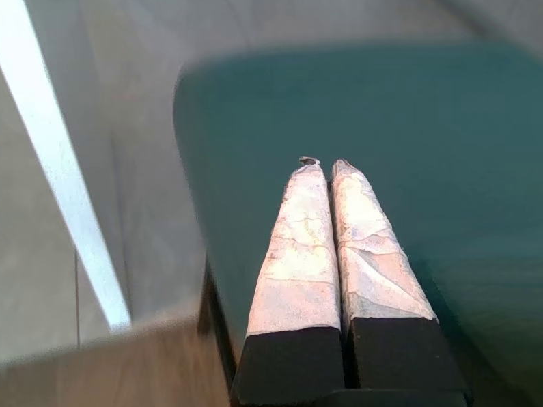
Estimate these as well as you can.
### Depth of the teal stool at (x=463, y=153) from the viewer? Measure in millimeters.
around 389 mm

### How far is pixel (x=6, y=103) from me, looking through this camera? Measure in millimeters.
around 1344 mm

### Estimate the true distance between the teal stool at (x=463, y=153) and pixel (x=6, y=103). Measure in millimeters.
around 1381 mm

### Need the camera-distance difference: pixel (x=77, y=175) minus pixel (x=317, y=278). Measure in millimeters.
around 517 mm

